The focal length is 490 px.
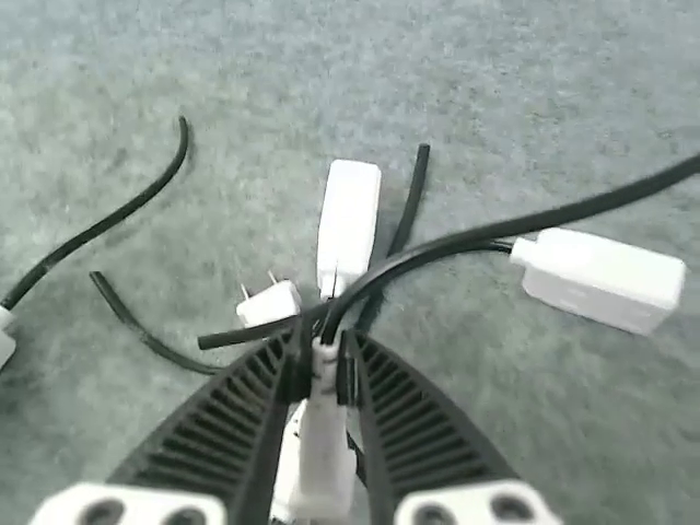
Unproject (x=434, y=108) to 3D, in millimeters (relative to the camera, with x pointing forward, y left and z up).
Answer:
(259, -39, 81)

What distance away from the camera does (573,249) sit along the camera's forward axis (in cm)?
18.1

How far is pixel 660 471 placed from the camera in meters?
0.166

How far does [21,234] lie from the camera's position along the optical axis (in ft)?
0.734

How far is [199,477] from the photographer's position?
0.080 metres

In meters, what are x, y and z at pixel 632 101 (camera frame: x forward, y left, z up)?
(0.258, -0.142, 0.085)

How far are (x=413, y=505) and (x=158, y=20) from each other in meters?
0.324

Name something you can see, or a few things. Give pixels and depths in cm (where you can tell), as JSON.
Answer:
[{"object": "oblong socket", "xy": [348, 224], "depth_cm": 18.8}, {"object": "black cables", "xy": [459, 242]}, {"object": "white two-prong plug", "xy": [315, 461], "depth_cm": 12.6}]

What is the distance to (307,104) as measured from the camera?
0.262 m

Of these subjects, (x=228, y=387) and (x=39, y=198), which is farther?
(x=39, y=198)

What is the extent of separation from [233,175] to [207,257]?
1.84 inches

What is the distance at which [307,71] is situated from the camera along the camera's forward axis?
0.906ft

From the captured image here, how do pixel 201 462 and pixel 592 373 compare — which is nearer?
pixel 201 462

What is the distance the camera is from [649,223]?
0.218 meters

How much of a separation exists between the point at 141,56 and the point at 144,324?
173 mm

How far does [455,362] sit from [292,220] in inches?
3.75

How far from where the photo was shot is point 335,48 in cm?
28.5

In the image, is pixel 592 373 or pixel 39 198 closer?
pixel 592 373
